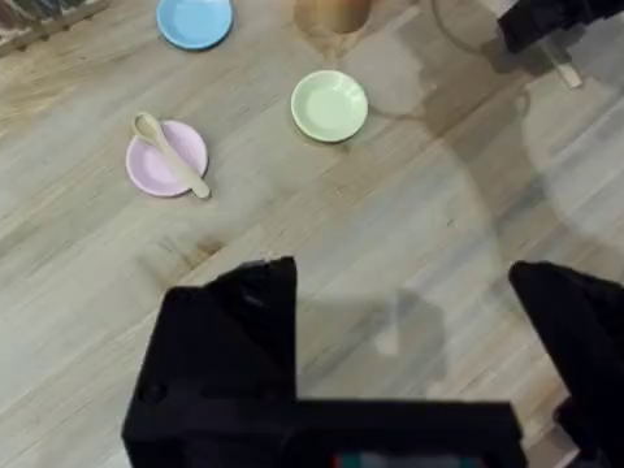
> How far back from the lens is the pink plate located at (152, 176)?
about 18 in
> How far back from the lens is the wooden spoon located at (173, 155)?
about 18 in
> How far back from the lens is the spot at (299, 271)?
about 18 in
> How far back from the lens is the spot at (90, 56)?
about 19 in
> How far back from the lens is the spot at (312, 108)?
about 19 in
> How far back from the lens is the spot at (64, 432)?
about 16 in
